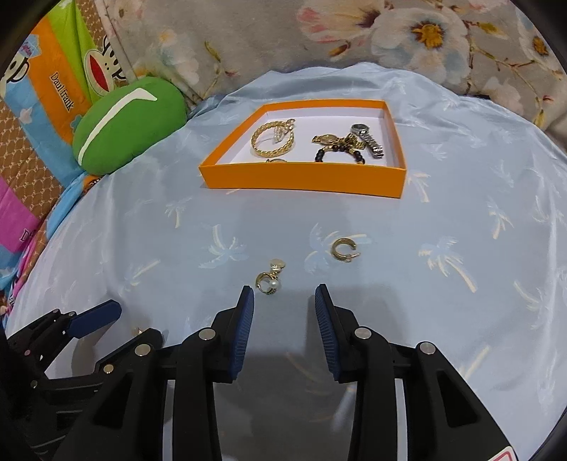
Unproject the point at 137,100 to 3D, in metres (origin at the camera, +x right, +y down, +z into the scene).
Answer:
(-0.387, -0.361, 0.391)

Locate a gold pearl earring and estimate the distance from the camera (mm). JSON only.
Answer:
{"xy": [269, 278], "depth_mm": 148}

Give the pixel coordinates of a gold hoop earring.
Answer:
(342,250)

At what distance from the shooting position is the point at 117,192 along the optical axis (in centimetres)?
31.7

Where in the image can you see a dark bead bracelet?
[338, 151]

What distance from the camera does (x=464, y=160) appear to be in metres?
0.192

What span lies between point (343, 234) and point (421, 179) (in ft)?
0.371

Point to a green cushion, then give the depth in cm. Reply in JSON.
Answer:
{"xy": [130, 124], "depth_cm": 39.1}

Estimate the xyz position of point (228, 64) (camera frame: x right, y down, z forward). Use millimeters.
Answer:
(-135, -418, 391)

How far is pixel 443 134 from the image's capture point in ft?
0.759

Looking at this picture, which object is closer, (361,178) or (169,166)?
(361,178)

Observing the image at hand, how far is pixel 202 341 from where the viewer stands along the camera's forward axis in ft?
0.233

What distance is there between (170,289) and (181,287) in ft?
0.036

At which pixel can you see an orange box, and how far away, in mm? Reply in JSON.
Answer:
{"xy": [301, 181], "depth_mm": 196}

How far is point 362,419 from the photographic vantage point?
1.57 inches

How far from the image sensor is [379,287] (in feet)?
0.423

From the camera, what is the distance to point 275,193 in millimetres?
210

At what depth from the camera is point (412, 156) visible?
0.214 meters

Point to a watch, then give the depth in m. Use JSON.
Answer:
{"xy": [368, 138], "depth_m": 0.238}

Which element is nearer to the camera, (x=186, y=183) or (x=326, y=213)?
(x=326, y=213)

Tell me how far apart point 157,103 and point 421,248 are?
62.7cm

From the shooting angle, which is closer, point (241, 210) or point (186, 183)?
point (241, 210)

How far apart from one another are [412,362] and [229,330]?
7.4 centimetres
